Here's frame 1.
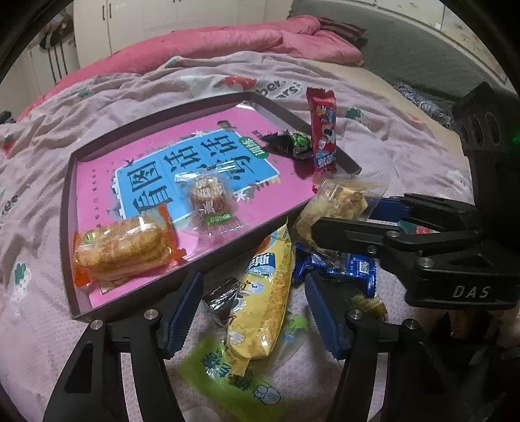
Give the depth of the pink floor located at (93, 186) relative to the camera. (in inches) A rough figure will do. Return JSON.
{"value_in": 7}
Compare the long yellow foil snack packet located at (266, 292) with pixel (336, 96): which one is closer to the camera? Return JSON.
{"value": "long yellow foil snack packet located at (266, 292)"}
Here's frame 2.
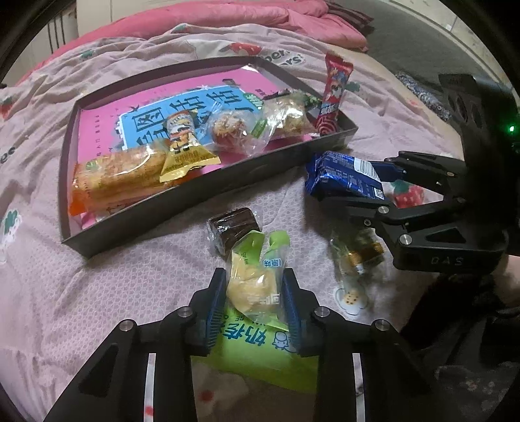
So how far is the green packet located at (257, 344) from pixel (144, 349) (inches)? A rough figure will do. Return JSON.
{"value_in": 2}
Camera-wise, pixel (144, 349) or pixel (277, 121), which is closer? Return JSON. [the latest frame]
{"value": "pixel (144, 349)"}
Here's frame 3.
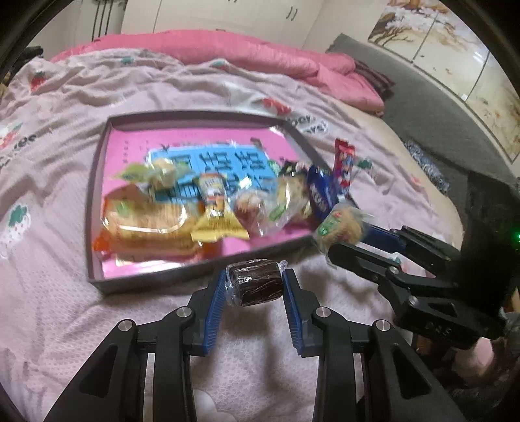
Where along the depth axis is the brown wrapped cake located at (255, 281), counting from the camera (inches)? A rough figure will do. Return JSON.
{"value_in": 4}
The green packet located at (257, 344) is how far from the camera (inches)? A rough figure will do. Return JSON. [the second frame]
{"value_in": 3}
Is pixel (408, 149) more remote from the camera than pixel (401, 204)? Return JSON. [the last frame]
{"value": true}
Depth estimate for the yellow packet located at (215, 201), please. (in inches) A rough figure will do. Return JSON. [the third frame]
{"value_in": 6}
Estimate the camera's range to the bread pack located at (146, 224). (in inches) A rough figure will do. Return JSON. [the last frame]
{"value_in": 5}
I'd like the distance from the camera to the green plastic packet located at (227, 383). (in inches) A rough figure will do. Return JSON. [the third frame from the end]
{"value_in": 4}
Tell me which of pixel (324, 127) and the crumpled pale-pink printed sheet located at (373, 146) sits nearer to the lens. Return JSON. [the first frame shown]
{"value": "pixel (324, 127)"}
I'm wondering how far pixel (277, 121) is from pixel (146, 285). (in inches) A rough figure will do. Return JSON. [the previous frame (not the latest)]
{"value_in": 7}
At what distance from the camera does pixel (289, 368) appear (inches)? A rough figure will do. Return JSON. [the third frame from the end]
{"value_in": 5}
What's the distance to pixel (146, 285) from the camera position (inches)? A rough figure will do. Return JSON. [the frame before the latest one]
{"value_in": 4}
